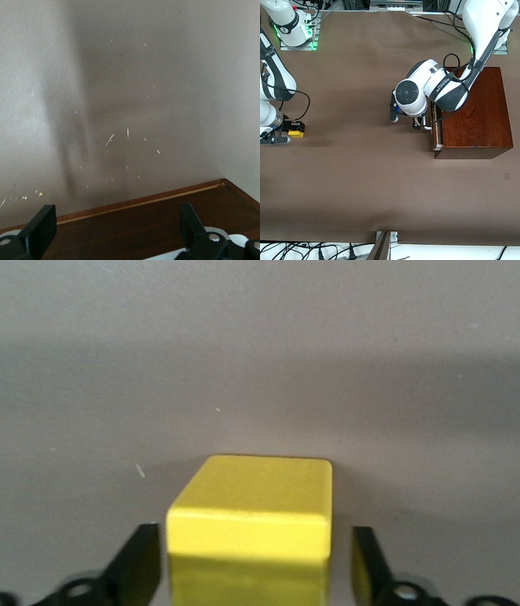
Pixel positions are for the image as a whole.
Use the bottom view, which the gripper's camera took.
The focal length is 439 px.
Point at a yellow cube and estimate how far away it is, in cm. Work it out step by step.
Pixel: (251, 567)
Edge pixels: (166, 550), (329, 558)
Span in the image = sqrt((329 - 166)**2 + (558 - 550)**2) = 163 px
Actual span ~ 5.0 cm
Distance from the camera = focal length * actual span / span in the image = 439 * 5.0 / 163 = 13.5 cm
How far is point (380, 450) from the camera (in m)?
0.170
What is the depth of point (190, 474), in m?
0.180
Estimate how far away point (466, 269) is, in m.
0.154
